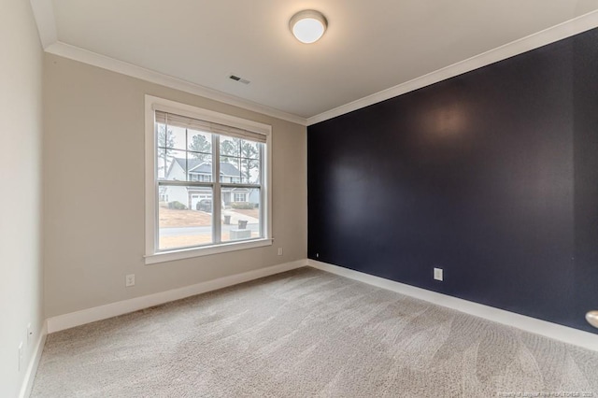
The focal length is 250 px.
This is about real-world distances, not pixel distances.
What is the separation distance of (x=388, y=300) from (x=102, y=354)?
9.06 feet

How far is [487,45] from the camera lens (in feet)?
7.63

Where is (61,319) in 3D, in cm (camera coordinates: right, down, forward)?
(-217, 110, 227)

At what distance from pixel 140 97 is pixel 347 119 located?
271 cm

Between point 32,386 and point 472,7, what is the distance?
4.01m

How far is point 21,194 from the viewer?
1529mm

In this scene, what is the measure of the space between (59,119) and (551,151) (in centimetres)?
438

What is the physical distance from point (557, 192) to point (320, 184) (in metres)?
2.82

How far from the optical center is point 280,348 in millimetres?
2010

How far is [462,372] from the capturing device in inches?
67.6

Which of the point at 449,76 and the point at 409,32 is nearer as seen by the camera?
the point at 409,32

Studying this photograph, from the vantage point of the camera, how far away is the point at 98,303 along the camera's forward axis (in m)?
2.46

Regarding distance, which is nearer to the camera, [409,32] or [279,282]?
[409,32]

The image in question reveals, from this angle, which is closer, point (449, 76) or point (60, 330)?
point (60, 330)

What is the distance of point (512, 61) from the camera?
233 cm

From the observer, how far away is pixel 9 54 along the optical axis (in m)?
1.32

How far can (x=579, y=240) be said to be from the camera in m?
2.01

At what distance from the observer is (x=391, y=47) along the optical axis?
92.1 inches

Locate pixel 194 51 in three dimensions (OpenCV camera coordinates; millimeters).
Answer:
(-1008, -1423, 2402)

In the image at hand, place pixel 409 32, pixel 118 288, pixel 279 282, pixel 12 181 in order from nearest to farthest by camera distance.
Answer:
pixel 12 181 → pixel 409 32 → pixel 118 288 → pixel 279 282

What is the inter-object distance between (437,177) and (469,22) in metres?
1.46

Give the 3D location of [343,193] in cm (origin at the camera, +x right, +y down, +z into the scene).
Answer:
(69, -8, 386)

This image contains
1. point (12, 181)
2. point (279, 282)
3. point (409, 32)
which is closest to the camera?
point (12, 181)
